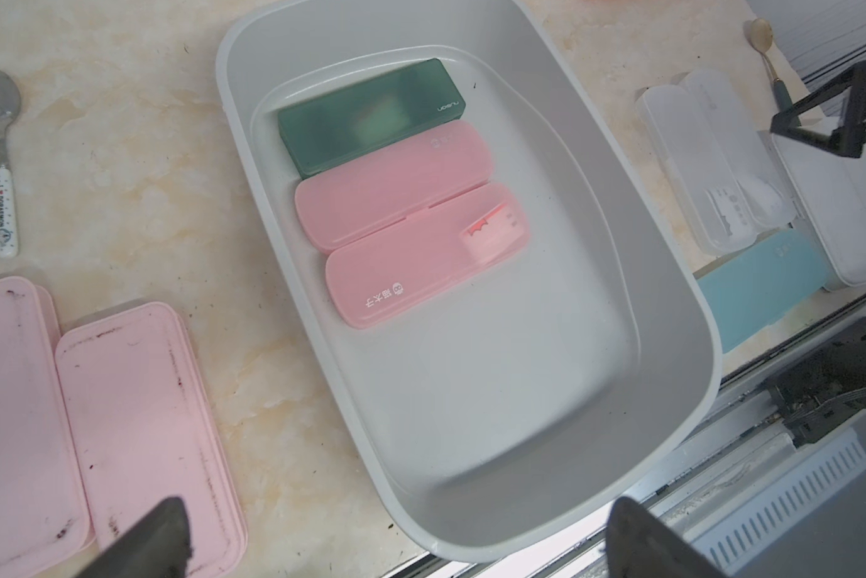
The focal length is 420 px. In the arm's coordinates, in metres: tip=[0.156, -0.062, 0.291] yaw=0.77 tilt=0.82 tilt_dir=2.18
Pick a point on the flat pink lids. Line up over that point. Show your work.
Flat pink lids: at (61, 426)
Where the gripper would land: (325, 450)
Offset right in the image ≈ -0.194 m
Offset up in the image ≈ 0.018 m
Image right, in the arm's axes = (cos(yaw), sin(yaw)) = (cos(0.77), sin(0.77)) = (0.718, 0.696)
Image up, in the arm's axes = (-sin(yaw), cos(yaw)) = (-0.696, 0.718)
Move = offset right × image right + offset up × image up = -0.194 × (0.718, 0.696) + 0.018 × (-0.696, 0.718) = (-0.152, -0.122) m
Target = tip + move = (0.156, -0.062) + (-0.152, -0.122) = (0.004, -0.184) m
Distance to move = √((-0.152)² + (-0.122)²) = 0.195 m
Already lined up (within 0.02 m)? 0.195 ≥ 0.02, so no
